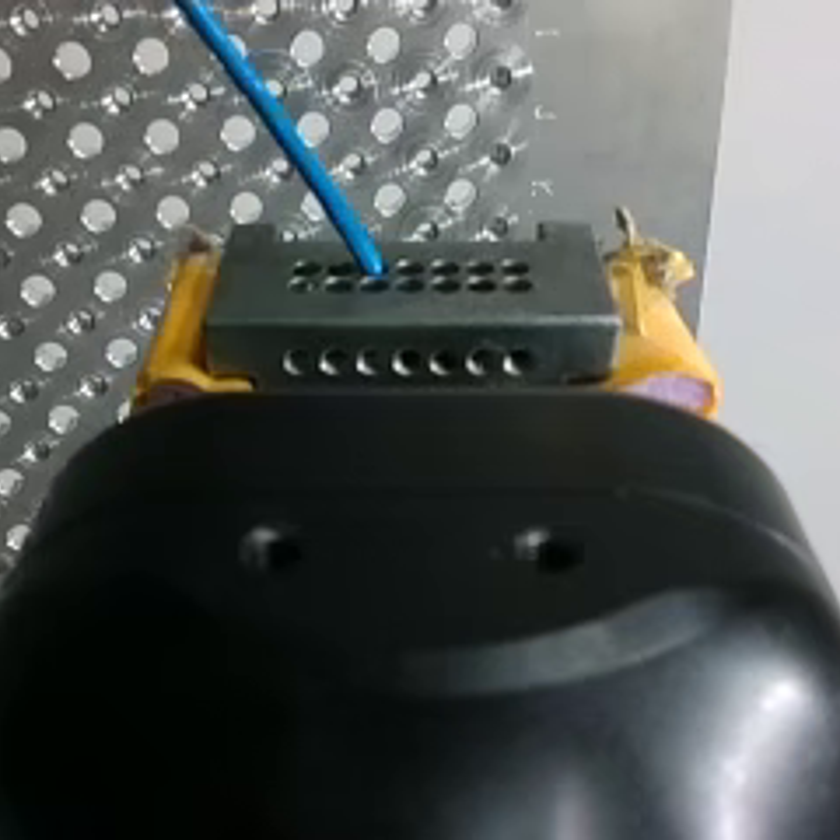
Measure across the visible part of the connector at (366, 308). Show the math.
Real span ≈ 4.8 cm
Edges: (208, 308), (617, 308)
Apparent span = 617 − 208 = 409 px
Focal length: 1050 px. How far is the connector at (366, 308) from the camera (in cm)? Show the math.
Distance from the camera = focal length × real span ÷ apparent span = 1050 × 4.8 ÷ 409 = 12.3 cm
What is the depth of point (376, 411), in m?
0.093
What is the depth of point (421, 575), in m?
0.076
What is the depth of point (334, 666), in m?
0.070
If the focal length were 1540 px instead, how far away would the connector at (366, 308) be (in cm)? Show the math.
Distance from the camera = focal length × real span ÷ apparent span = 1540 × 4.8 ÷ 409 = 18.1 cm
